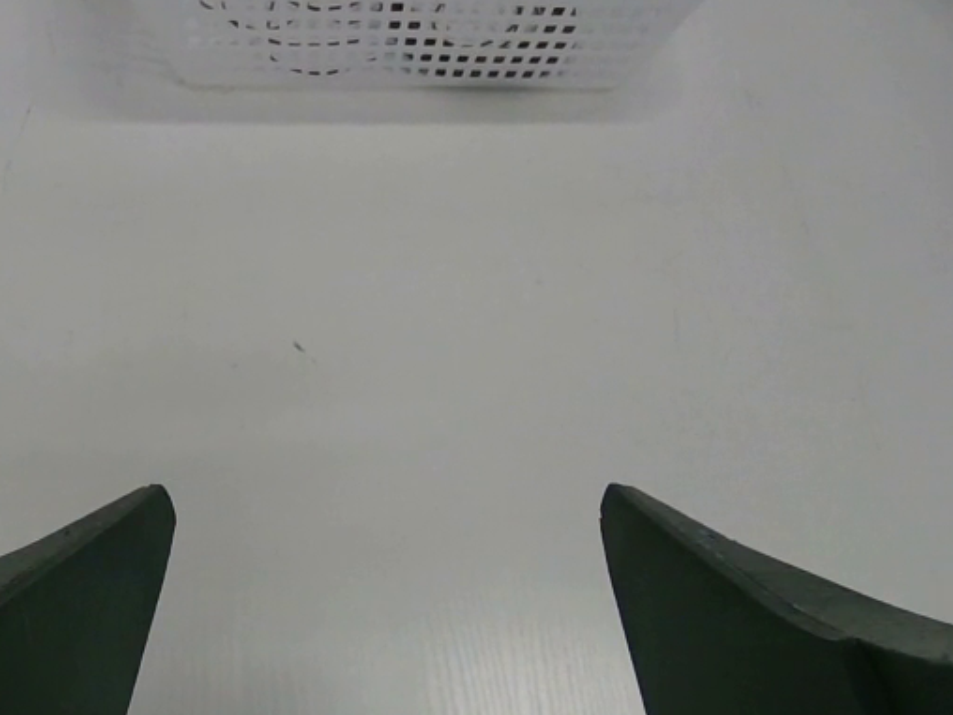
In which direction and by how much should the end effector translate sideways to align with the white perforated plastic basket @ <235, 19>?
7.9 centimetres left
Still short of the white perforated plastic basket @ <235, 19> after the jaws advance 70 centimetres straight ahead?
no
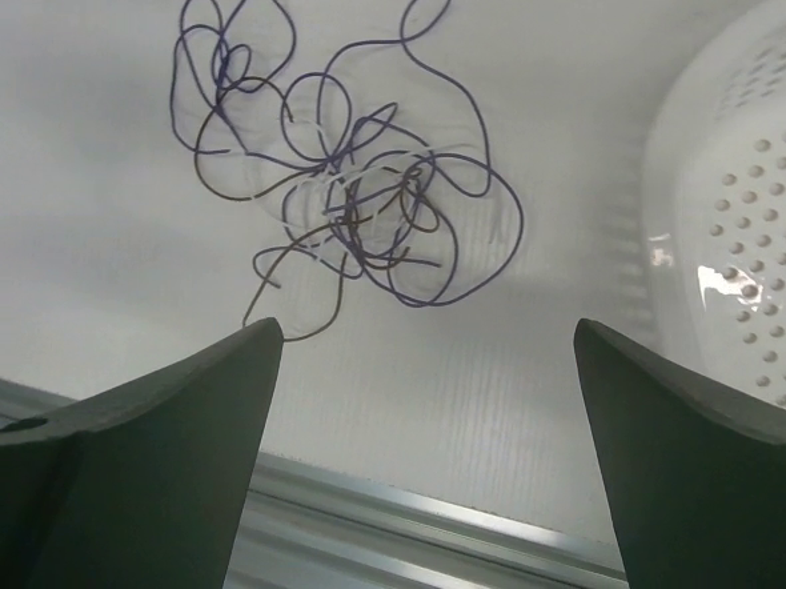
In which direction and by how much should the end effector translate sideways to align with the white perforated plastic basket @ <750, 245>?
15.3 centimetres right
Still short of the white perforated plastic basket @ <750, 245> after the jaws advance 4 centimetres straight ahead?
yes
